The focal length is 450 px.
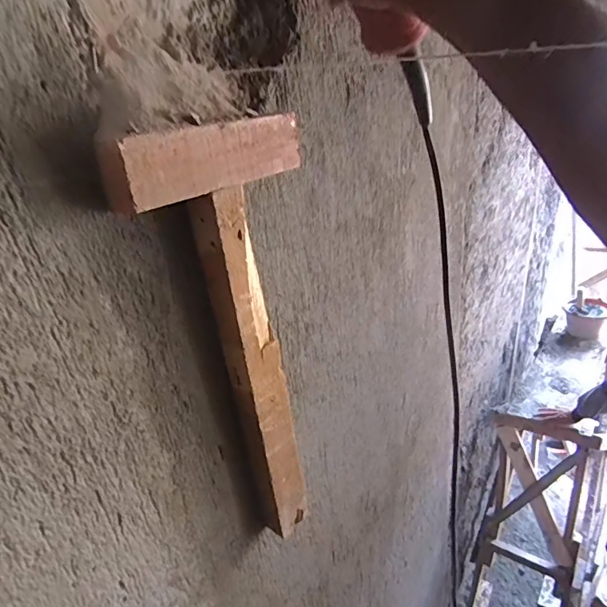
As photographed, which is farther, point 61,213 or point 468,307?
point 468,307

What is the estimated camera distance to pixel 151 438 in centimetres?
47.2

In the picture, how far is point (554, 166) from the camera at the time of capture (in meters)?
0.253

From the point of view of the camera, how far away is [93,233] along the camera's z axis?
1.287 feet

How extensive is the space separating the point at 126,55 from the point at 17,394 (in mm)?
296

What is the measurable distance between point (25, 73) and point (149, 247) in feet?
0.498

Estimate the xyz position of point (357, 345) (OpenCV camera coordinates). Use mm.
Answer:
(101, 79, 817)

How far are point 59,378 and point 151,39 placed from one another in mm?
316

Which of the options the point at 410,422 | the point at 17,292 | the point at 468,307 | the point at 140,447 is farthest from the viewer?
the point at 468,307

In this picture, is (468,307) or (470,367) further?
(470,367)

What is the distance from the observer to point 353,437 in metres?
0.872

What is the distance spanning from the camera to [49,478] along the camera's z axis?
15.46 inches

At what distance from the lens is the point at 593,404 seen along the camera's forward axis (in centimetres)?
154.0

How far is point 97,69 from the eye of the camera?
0.387m

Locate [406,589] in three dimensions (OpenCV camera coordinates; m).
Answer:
(0.340, 0.944, 1.388)

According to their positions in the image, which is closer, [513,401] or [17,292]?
[17,292]

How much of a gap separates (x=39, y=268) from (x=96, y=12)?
0.220 metres

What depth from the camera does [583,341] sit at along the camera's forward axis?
222.8cm

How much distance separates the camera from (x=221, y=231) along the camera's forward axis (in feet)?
1.476

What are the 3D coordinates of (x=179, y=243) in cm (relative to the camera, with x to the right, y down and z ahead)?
(-12.2, -5.8, 46.2)

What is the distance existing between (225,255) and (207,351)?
125 mm

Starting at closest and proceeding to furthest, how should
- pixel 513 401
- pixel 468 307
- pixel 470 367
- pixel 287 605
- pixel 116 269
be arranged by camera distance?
1. pixel 116 269
2. pixel 287 605
3. pixel 468 307
4. pixel 470 367
5. pixel 513 401

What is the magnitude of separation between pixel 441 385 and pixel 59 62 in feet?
3.827
